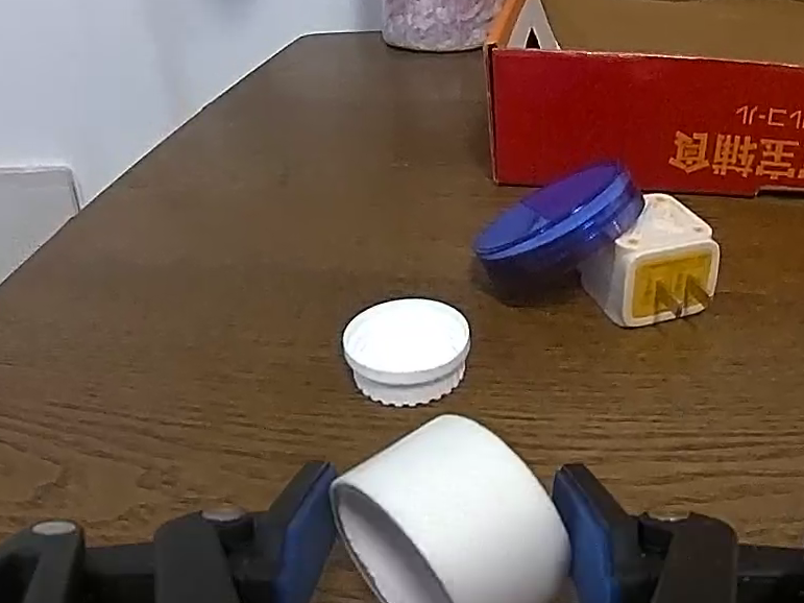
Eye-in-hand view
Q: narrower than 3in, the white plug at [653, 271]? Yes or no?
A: Yes.
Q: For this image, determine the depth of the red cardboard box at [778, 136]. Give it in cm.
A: Roughly 34.3cm from the viewpoint.
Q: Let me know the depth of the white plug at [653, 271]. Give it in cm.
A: Its depth is about 26.4cm.
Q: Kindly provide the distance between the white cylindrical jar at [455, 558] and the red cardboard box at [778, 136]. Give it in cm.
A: 29.6cm
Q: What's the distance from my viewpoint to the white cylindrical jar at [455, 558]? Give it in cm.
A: Maybe 11.9cm.
